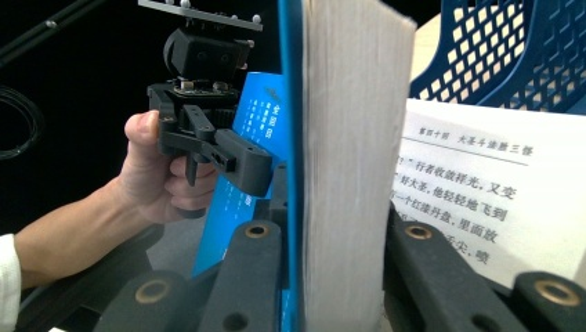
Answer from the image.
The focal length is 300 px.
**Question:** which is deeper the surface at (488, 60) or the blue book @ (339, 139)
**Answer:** The surface at (488, 60)

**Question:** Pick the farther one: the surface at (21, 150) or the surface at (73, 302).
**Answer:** The surface at (21, 150)

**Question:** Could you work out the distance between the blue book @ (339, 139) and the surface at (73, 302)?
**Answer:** 45.8 cm

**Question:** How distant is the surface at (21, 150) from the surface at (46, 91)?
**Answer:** 22.9 cm

